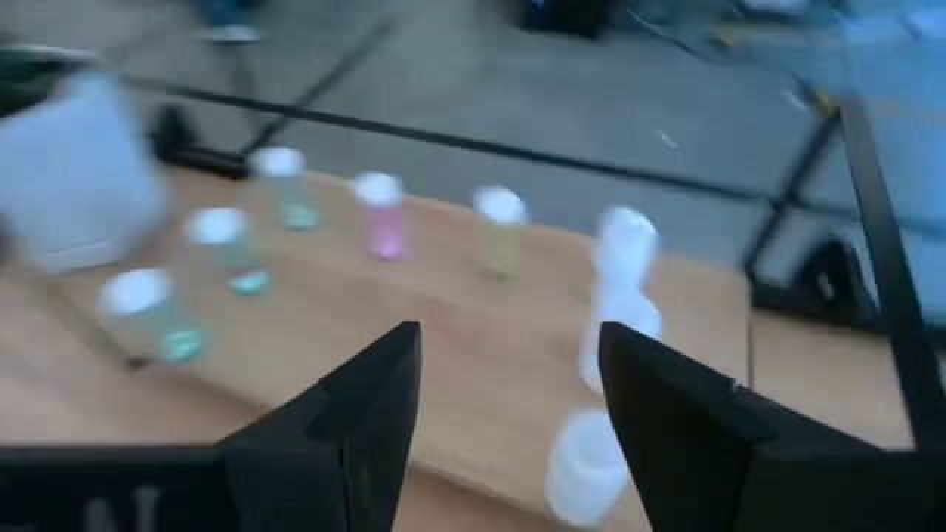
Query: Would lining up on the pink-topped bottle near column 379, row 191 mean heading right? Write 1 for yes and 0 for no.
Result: 0
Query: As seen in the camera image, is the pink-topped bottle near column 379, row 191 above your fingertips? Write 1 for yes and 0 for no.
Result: 1
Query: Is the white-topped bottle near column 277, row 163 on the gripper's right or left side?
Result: left
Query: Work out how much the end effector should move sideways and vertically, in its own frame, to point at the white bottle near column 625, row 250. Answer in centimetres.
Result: right by 7.8, down by 3.6
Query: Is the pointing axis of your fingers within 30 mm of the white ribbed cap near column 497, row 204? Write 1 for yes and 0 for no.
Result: 1
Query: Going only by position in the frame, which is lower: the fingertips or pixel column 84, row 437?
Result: pixel column 84, row 437
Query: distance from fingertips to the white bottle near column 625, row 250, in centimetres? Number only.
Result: 18.5
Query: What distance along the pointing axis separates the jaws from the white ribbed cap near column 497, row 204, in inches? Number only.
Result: 7.5
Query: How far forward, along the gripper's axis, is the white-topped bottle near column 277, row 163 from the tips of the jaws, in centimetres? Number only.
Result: 23.9
